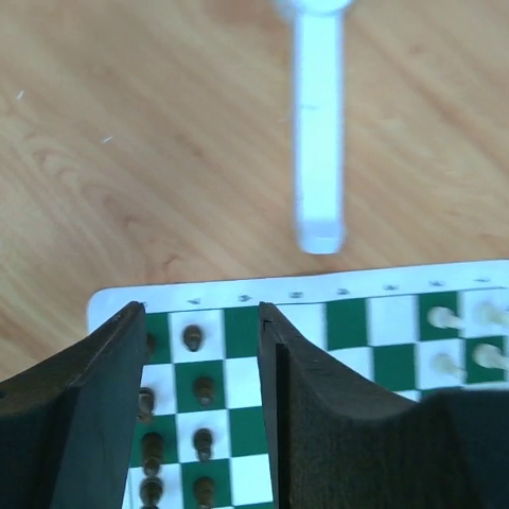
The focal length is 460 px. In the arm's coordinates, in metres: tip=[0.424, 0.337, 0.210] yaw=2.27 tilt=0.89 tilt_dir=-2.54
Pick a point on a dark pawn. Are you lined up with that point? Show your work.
Dark pawn: at (153, 442)
Going straight down, the gripper lands at: (181, 283)
Offset right in the image ≈ -0.019 m
Offset up in the image ≈ -0.115 m
Image right, in the arm's axes = (cos(yaw), sin(yaw)) = (cos(2.27), sin(2.27)) = (-0.644, 0.765)
Image up, in the arm's axes = (-sin(yaw), cos(yaw)) = (-0.765, -0.644)
Move = offset right × image right + offset up × image up = -0.019 × (-0.644, 0.765) + (-0.115) × (-0.765, -0.644) = (0.100, 0.060) m
New position = tip + move = (0.424, 0.337) + (0.100, 0.060) = (0.524, 0.397) m
Length of the move = √(0.100² + 0.060²) = 0.117 m
Lined up (within 0.02 m)? 0.117 ≥ 0.02, so no
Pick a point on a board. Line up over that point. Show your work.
Board: at (400, 317)
Going straight down, the gripper lands at: (181, 283)
Offset right in the image ≈ 0.165 m
Offset up in the image ≈ -0.026 m
Image right, in the arm's axes = (cos(yaw), sin(yaw)) = (cos(2.27), sin(2.27)) = (-0.644, 0.765)
Image up, in the arm's axes = (-sin(yaw), cos(yaw)) = (-0.765, -0.644)
Move = offset right × image right + offset up × image up = 0.165 × (-0.644, 0.765) + (-0.026) × (-0.765, -0.644) = (-0.086, 0.143) m
New position = tip + move = (0.424, 0.337) + (-0.086, 0.143) = (0.338, 0.480) m
Length of the move = √((-0.086)² + 0.143²) = 0.167 m
Already lined up (within 0.02 m)? 0.167 ≥ 0.02, so no
